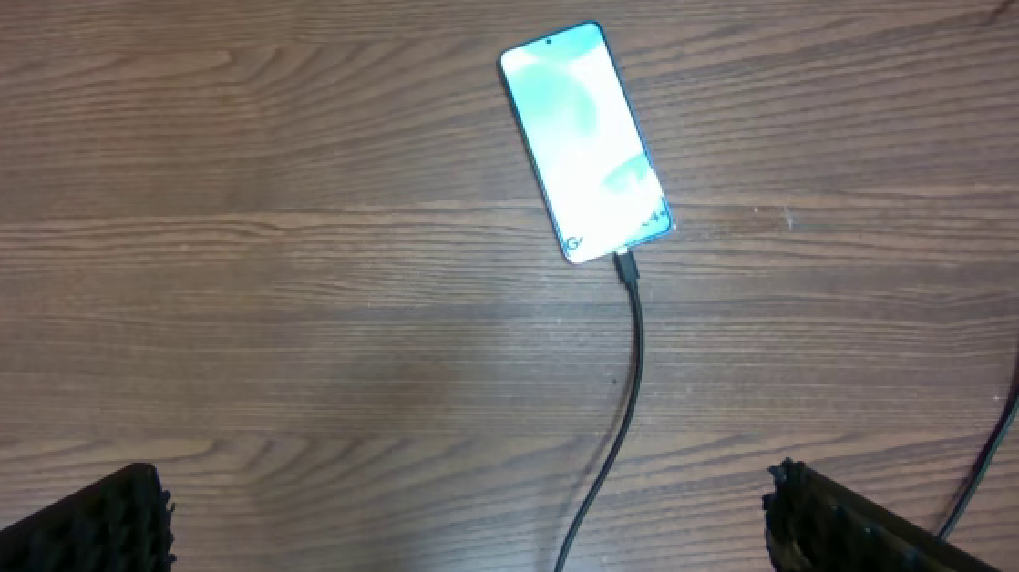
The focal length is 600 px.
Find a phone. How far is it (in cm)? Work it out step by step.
Pixel: (609, 214)
Opposite edges: (548, 34), (622, 248)
Size in pixels = sqrt((622 - 548)^2 + (248 - 34)^2) = 226 px
Physical size: about 15.6 cm
Depth = focal length * physical size / size in pixels = 600 * 15.6 / 226 = 41.4 cm
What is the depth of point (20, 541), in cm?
6.8
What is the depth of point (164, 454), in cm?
42.2
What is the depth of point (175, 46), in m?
0.437
